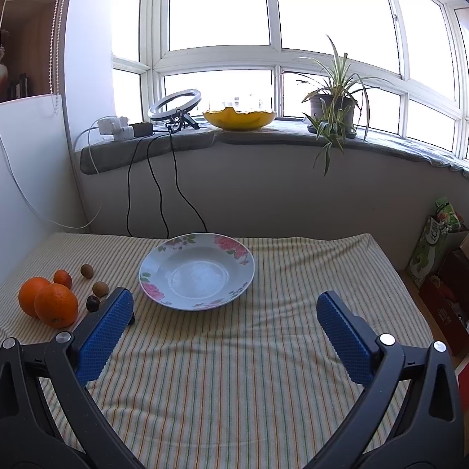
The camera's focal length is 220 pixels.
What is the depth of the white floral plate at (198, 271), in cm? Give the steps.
True size ≈ 17.8 cm
Opposite edges: (139, 272), (254, 272)
Size in the image = 254 − 139 = 115 px
Distance from the camera = focal length × true size / size in the image = 220 × 17.8 / 115 = 34.1 cm
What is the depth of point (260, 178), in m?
0.548
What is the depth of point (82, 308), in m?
0.293
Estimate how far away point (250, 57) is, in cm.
95.3
